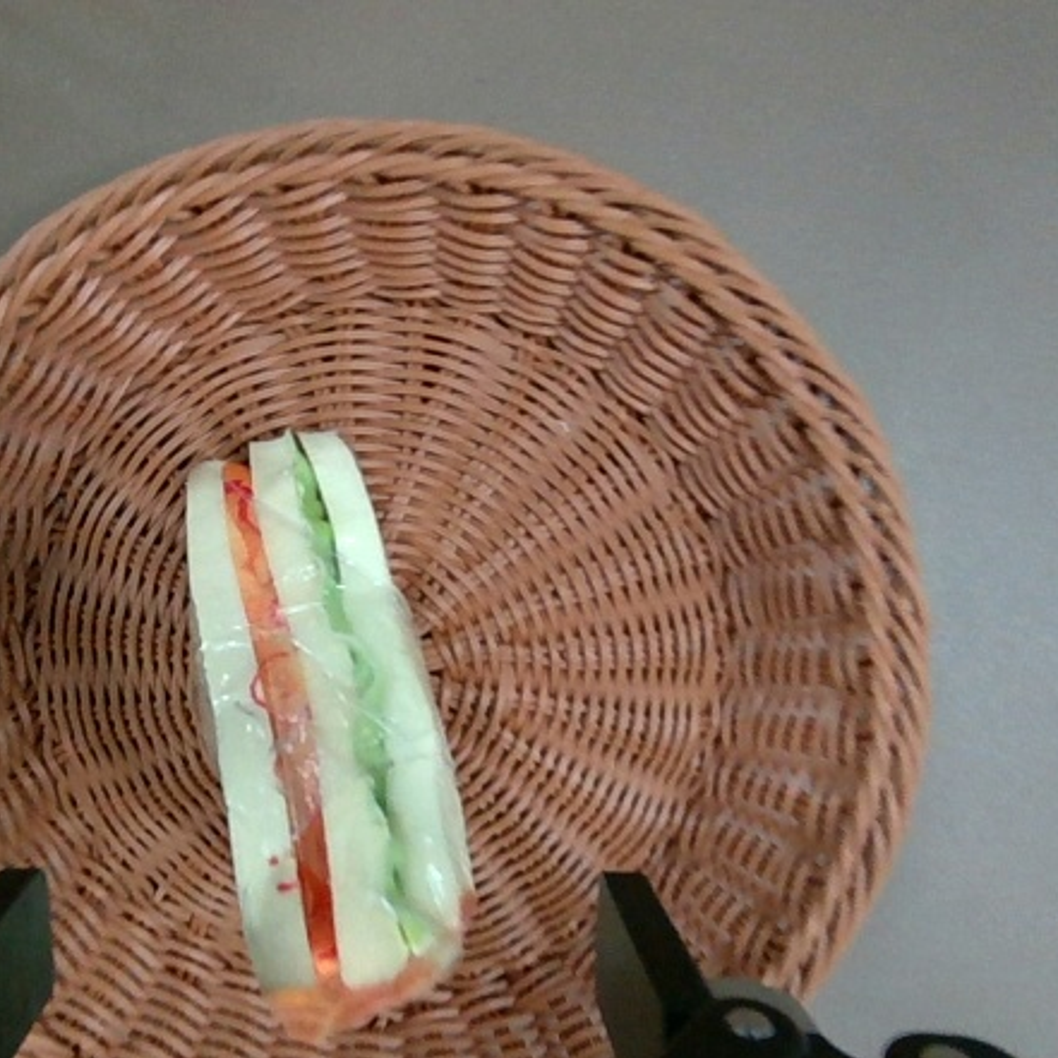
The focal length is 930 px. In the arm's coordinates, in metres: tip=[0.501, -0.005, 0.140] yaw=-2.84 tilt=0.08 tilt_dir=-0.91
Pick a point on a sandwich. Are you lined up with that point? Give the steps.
Sandwich: pixel (353, 874)
Spot straight below the gripper: (348, 812)
Error right in the image ≈ 0.002 m
Error up in the image ≈ -0.011 m
Image right, in the arm's axes = (cos(yaw), sin(yaw)) = (cos(-2.84), sin(-2.84)) = (-0.955, -0.297)
Image up, in the arm's axes = (-sin(yaw), cos(yaw)) = (0.297, -0.955)
Move = error right × image right + error up × image up = 0.002 × (-0.955, -0.297) + (-0.011) × (0.297, -0.955) = (-0.005, 0.010) m
New position = tip + move = (0.501, -0.005) + (-0.005, 0.010) = (0.496, 0.005) m
Distance to move = √((-0.005)² + 0.010²) = 0.011 m
Lined up (within 0.02 m)? 0.011 < 0.02, so yes
